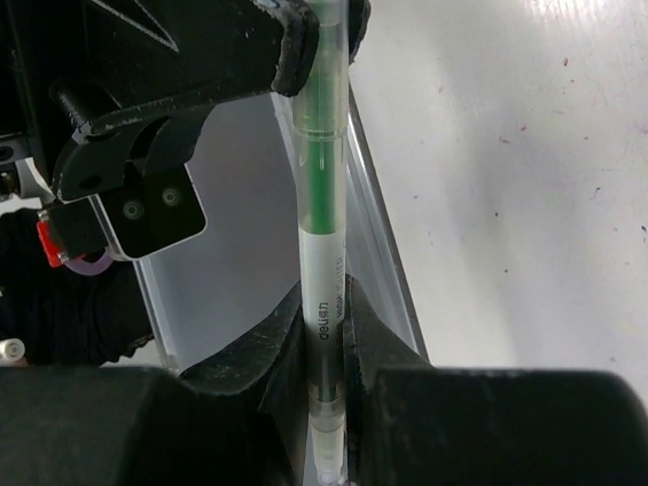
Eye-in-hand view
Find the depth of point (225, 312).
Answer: 600 mm
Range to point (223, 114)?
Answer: 500 mm
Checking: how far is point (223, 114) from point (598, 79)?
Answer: 376 mm
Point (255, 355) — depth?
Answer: 87 mm
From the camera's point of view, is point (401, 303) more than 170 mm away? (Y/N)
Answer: Y
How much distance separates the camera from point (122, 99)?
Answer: 120 mm
